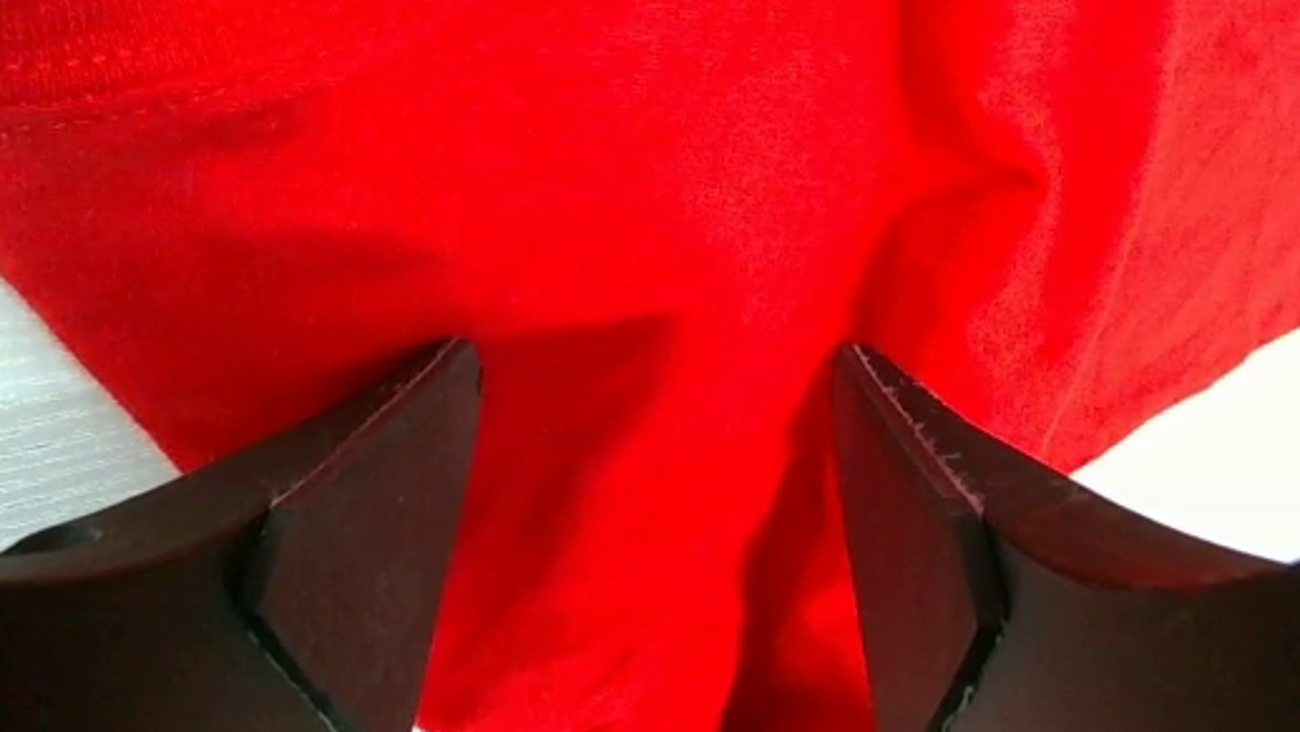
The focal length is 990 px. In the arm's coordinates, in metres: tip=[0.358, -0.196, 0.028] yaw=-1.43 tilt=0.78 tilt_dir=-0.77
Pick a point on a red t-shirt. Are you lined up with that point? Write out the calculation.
Red t-shirt: at (660, 18)
Going straight down, the gripper lands at: (606, 335)
Error right in the picture ≈ 0.009 m
Error up in the picture ≈ 0.049 m
Picture right, in the arm's axes = (cos(yaw), sin(yaw)) = (cos(-1.43), sin(-1.43)) = (0.140, -0.990)
Picture up, in the arm's axes = (-sin(yaw), cos(yaw)) = (0.990, 0.140)
Move = error right * picture right + error up * picture up = 0.009 * (0.140, -0.990) + 0.049 * (0.990, 0.140) = (0.050, -0.002) m
Target = tip + move = (0.358, -0.196) + (0.050, -0.002) = (0.408, -0.198) m
Length of the move = sqrt(0.050^2 + (-0.002)^2) = 0.050 m
Lined up (within 0.02 m)? 0.050 >= 0.02, so no
